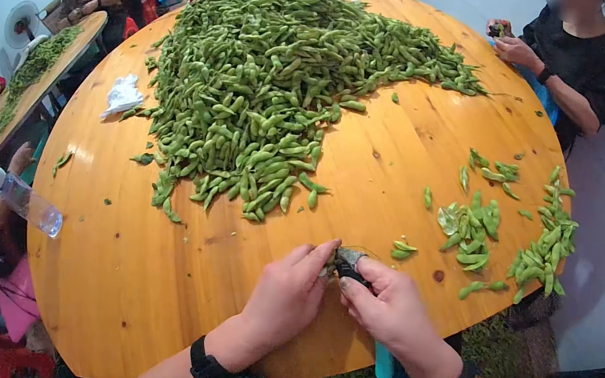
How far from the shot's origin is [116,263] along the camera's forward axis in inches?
14.37

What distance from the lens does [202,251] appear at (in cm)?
36.7

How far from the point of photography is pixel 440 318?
295 millimetres

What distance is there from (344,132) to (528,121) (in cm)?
42.4

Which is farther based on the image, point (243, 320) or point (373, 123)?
point (373, 123)

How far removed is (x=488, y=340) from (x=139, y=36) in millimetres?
1806

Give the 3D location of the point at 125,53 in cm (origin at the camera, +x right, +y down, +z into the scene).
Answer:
(-60.1, -42.4, 70.5)

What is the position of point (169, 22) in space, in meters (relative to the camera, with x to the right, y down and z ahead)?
(-0.487, -0.560, 0.770)

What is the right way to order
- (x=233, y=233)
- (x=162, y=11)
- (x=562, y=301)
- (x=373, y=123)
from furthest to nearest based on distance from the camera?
(x=162, y=11) > (x=562, y=301) > (x=373, y=123) > (x=233, y=233)

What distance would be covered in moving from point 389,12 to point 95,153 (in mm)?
868

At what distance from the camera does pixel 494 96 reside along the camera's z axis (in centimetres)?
49.3

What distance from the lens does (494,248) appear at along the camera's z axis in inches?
12.95

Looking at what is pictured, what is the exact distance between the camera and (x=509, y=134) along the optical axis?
436 millimetres

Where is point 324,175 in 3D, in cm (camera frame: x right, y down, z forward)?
(3.3, -2.0, 41.0)

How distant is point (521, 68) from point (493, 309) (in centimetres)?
71.4

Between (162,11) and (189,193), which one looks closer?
(189,193)

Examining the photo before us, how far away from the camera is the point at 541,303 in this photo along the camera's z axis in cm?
87.7

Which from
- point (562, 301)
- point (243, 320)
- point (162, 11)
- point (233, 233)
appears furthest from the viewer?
point (162, 11)

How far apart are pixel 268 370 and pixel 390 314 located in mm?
147

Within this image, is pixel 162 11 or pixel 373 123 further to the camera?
pixel 162 11

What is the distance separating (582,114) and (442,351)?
808 mm

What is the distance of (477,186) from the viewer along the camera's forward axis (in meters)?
0.38

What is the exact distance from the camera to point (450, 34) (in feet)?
2.08
